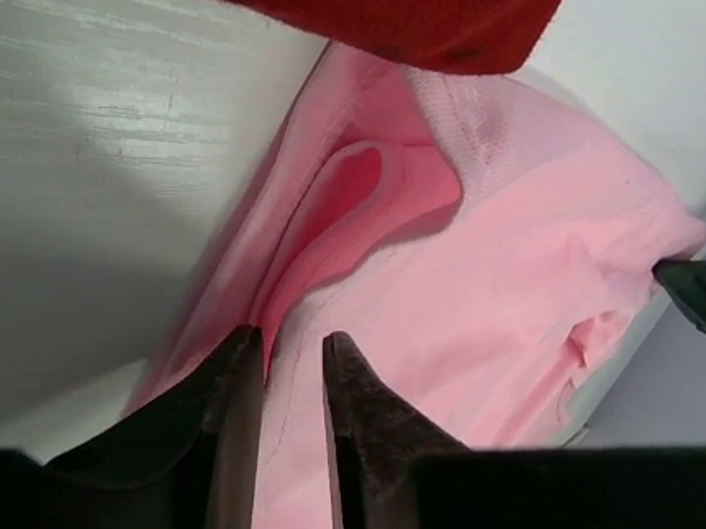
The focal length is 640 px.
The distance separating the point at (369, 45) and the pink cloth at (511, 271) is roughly 184 millimetres.
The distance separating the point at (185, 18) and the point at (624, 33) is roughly 189 millimetres.
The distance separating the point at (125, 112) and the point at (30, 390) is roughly 57 millimetres.
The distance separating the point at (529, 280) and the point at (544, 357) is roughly 152 millimetres.
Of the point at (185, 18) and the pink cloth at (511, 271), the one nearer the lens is the point at (185, 18).
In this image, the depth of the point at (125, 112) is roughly 100 millimetres.
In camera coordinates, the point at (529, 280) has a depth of 289 millimetres.
